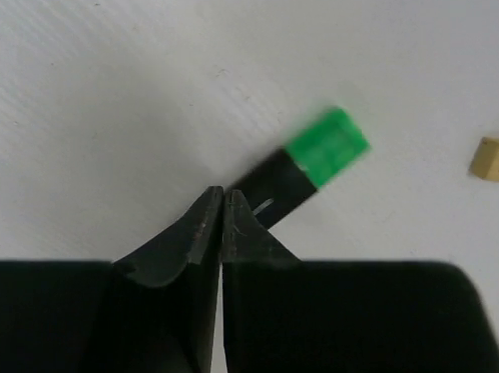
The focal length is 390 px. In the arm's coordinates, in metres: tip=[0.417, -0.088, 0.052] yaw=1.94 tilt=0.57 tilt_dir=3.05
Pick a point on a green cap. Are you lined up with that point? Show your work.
Green cap: pixel (332, 144)
Going straight down, the gripper lands at: (205, 161)
Gap right in the picture ≈ 0.057 m
Gap up in the picture ≈ 0.008 m
Picture right, in the arm's axes = (cos(yaw), sin(yaw)) = (cos(1.94), sin(1.94)) = (-0.361, 0.933)
Picture up, in the arm's axes = (-sin(yaw), cos(yaw)) = (-0.933, -0.361)
Move = gap right × picture right + gap up × picture up = 0.057 × (-0.361, 0.933) + 0.008 × (-0.933, -0.361) = (-0.028, 0.050) m
New position = tip + move = (0.417, -0.088) + (-0.028, 0.050) = (0.389, -0.038) m
Distance to move = √((-0.028)² + 0.050²) = 0.057 m
Lined up (within 0.02 m)? 0.057 ≥ 0.02, so no
